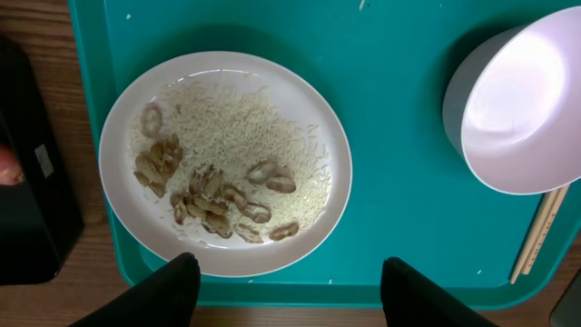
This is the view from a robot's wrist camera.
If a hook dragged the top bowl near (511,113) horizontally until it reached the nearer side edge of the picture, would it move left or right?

Right

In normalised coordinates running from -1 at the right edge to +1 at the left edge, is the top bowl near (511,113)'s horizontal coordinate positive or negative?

Negative

